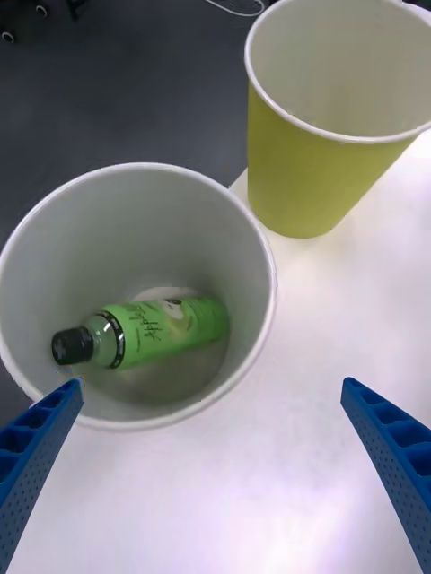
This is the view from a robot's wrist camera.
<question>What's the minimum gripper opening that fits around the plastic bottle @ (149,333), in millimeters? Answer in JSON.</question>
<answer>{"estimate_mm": 67}</answer>
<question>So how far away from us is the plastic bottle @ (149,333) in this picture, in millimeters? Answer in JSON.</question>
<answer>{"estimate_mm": 371}</answer>
